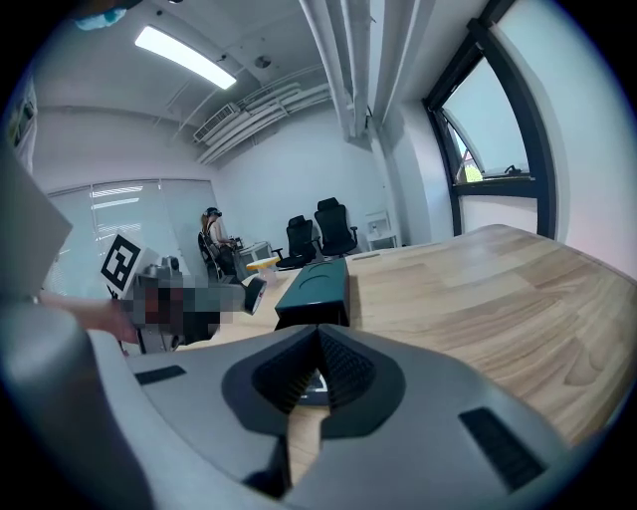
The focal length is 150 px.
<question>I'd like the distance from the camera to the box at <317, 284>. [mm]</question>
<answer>about 363 mm</answer>
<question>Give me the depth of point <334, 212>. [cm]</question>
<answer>about 237 cm</answer>
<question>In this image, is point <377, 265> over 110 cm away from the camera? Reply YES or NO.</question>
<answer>NO</answer>
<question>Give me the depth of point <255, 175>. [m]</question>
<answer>about 2.61 m</answer>
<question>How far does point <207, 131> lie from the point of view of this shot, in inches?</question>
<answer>about 70 in</answer>
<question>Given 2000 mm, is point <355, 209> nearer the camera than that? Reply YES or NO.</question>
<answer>NO</answer>
